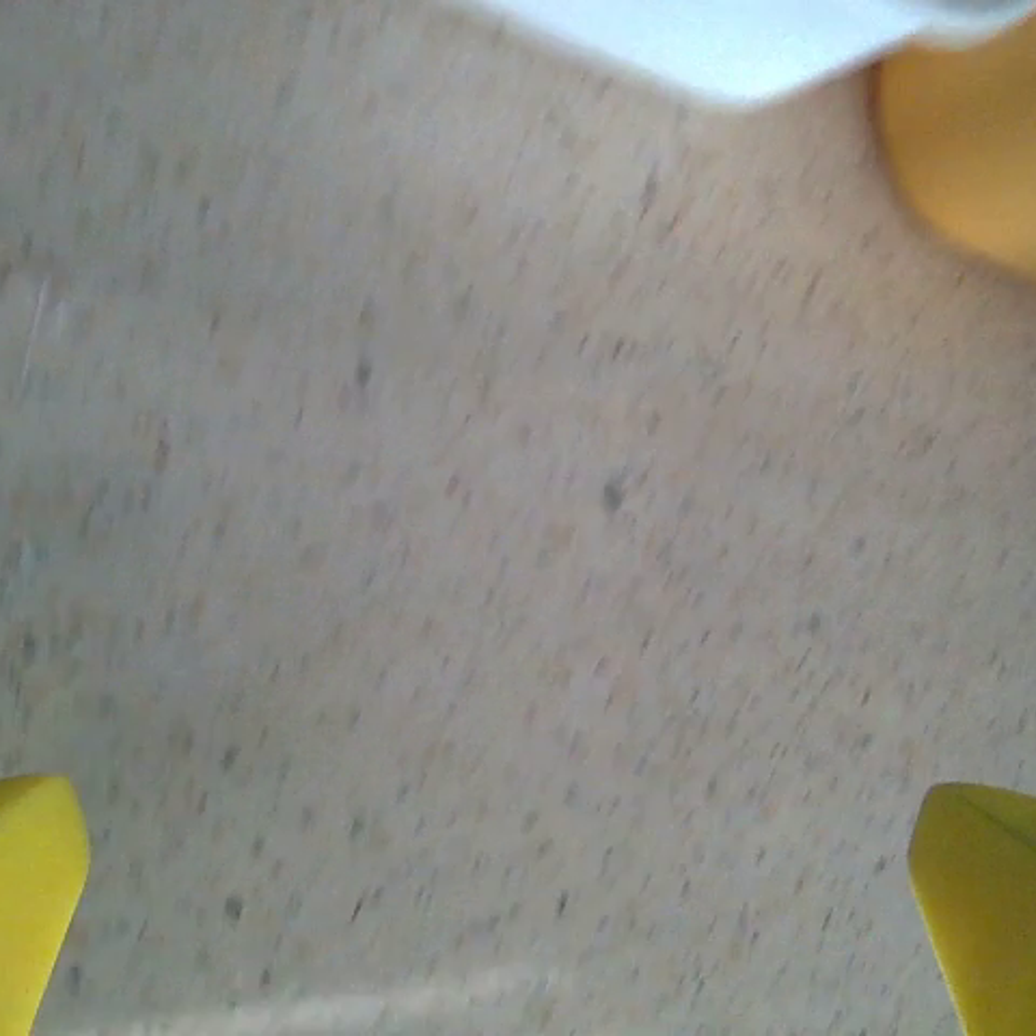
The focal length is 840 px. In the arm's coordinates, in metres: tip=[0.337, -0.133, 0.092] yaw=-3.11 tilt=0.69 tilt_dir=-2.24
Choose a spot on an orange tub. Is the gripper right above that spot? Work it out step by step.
Orange tub: at (1034, 162)
Going straight down, the gripper lands at: (306, 705)
Error right in the picture ≈ 0.157 m
Error up in the picture ≈ 0.120 m
Picture right, in the arm's axes = (cos(yaw), sin(yaw)) = (cos(-3.11), sin(-3.11)) = (-1.000, -0.032)
Picture up, in the arm's axes = (-sin(yaw), cos(yaw)) = (0.032, -1.000)
Move = error right * picture right + error up * picture up = 0.157 * (-1.000, -0.032) + 0.120 * (0.032, -1.000) = (-0.153, -0.125) m
Goal = tip + move = (0.337, -0.133) + (-0.153, -0.125) = (0.184, -0.258) m
Length of the move = sqrt((-0.153)^2 + (-0.125)^2) = 0.198 m
Lined up (within 0.02 m)? 0.198 >= 0.02, so no
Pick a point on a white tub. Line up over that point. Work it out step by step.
White tub: at (743, 33)
Going straight down, the gripper lands at: (306, 705)
Error right in the picture ≈ 0.074 m
Error up in the picture ≈ 0.131 m
Picture right, in the arm's axes = (cos(yaw), sin(yaw)) = (cos(-3.11), sin(-3.11)) = (-1.000, -0.032)
Picture up, in the arm's axes = (-sin(yaw), cos(yaw)) = (0.032, -1.000)
Move = error right * picture right + error up * picture up = 0.074 * (-1.000, -0.032) + 0.131 * (0.032, -1.000) = (-0.070, -0.133) m
Goal = tip + move = (0.337, -0.133) + (-0.070, -0.133) = (0.267, -0.266) m
Length of the move = sqrt((-0.070)^2 + (-0.133)^2) = 0.150 m
Lined up to begin with (within 0.02 m)? 0.150 >= 0.02, so no
